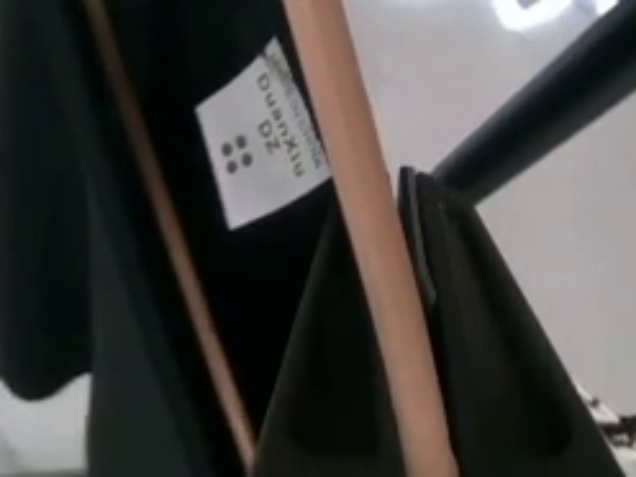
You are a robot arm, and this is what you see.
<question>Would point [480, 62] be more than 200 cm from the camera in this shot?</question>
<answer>no</answer>
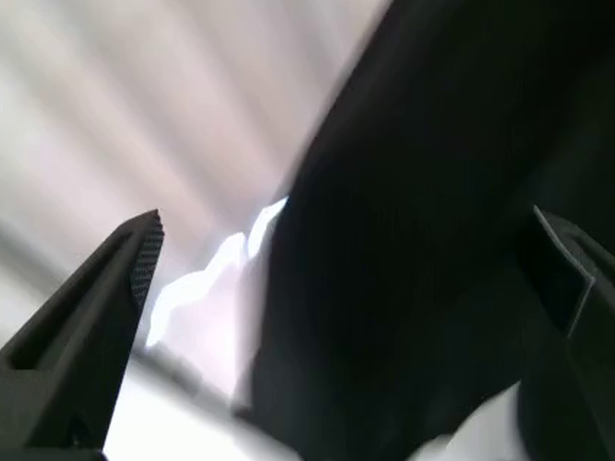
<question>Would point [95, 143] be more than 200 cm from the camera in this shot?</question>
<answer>no</answer>
